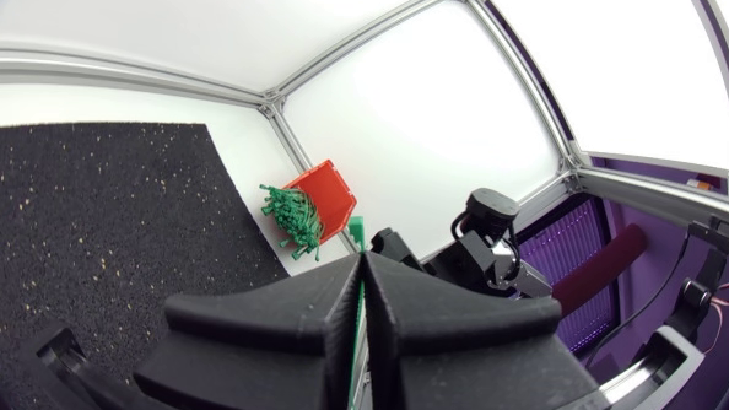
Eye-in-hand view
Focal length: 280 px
Input: Find the distance between the point at x=379, y=55 and the camera. Answer in mm. Tell me briefly.
Output: About 763 mm.
Input: I need to know if the point at x=212, y=42 is closer than 900 mm to the camera. Answer yes or no.
Output: yes
Input: From the point at x=136, y=204, how far is the point at x=489, y=287 (mm)? Answer in a sentence.
Output: It comes to 460 mm.
Input: Determine whether the point at x=136, y=204 or the point at x=598, y=233 is closer to the camera. Tell me briefly.
Output: The point at x=136, y=204, it seems.
Input: For my depth test, please say which of the point at x=228, y=81 and the point at x=135, y=281 is the farther object. Answer in a sentence.
Output: The point at x=228, y=81 is deeper.
Input: Please give distance of the point at x=135, y=281 from the point at x=379, y=55. Answer in mm. Answer in a sentence.
Output: The distance is about 824 mm.
Input: What distance is the point at x=489, y=287 from the camera at (mm)? Tell me briefly.
Output: Looks like 310 mm.
Input: What's the spatial distance between the point at x=598, y=233 and the point at x=228, y=81 (mm)? Tell me briefly.
Output: Estimated: 3442 mm.
